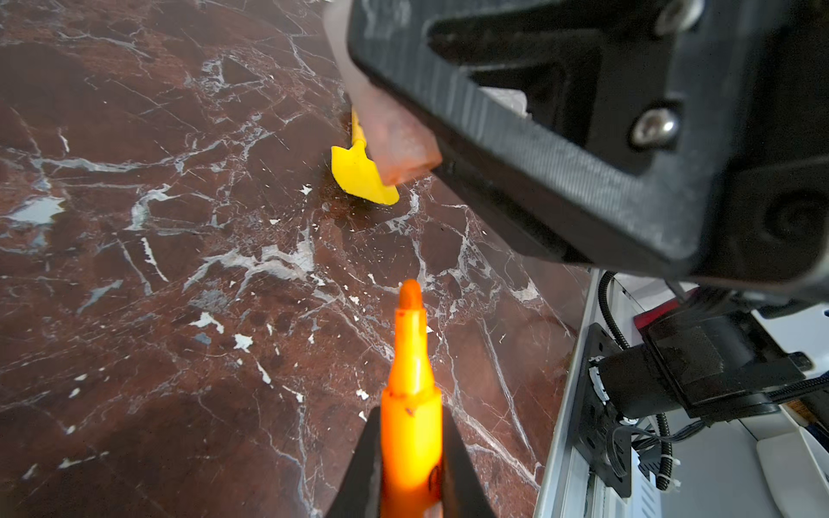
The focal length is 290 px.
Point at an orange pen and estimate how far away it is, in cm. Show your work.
Position in the image: (410, 403)
Edges: (381, 398), (441, 398)
Size in pixels = 441 - 381 = 60 px
Actual size ~ 1.4 cm
Depth = focal length * actual size / size in pixels = 290 * 1.4 / 60 = 6.8 cm
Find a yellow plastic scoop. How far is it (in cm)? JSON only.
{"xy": [352, 168], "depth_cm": 31.8}
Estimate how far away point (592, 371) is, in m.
0.332
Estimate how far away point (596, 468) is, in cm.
27.0
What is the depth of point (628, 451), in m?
0.299
